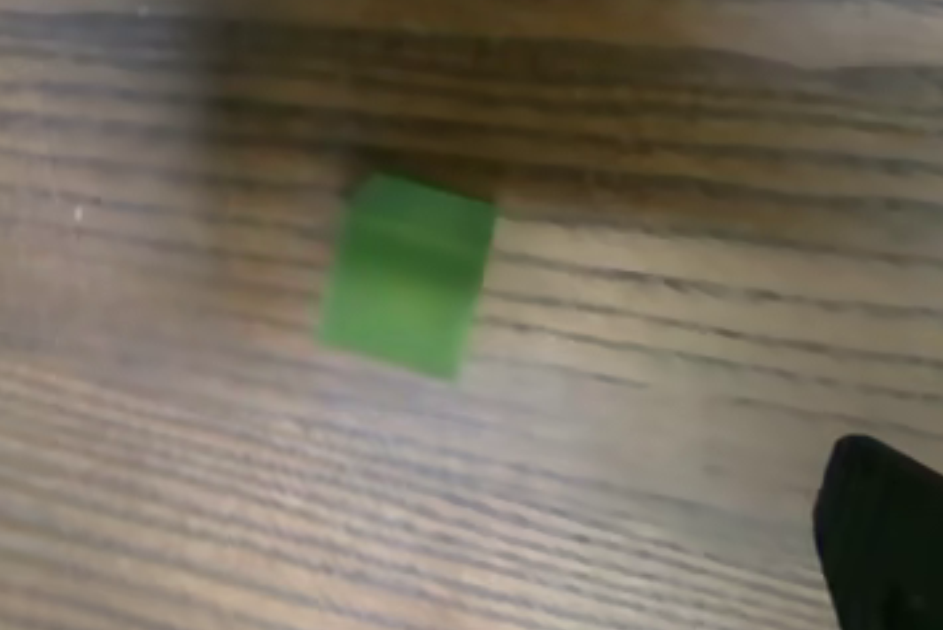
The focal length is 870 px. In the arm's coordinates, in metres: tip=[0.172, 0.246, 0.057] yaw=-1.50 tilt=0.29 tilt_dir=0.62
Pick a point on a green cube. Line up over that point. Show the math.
Green cube: at (410, 277)
Spot straight below the gripper: (446, 320)
Offset right in the picture ≈ -0.005 m
Offset up in the picture ≈ 0.007 m
Picture right, in the arm's axes = (cos(yaw), sin(yaw)) = (cos(-1.50), sin(-1.50)) = (0.071, -0.997)
Picture up, in the arm's axes = (-sin(yaw), cos(yaw)) = (0.997, 0.071)
Move = offset right * picture right + offset up * picture up = -0.005 * (0.071, -0.997) + 0.007 * (0.997, 0.071) = (0.007, 0.005) m
New position = tip + move = (0.172, 0.246) + (0.007, 0.005) = (0.179, 0.251) m
Length of the move = sqrt(0.007^2 + 0.005^2) = 0.009 m
Lined up before moving (within 0.02 m)? 0.009 < 0.02, so yes
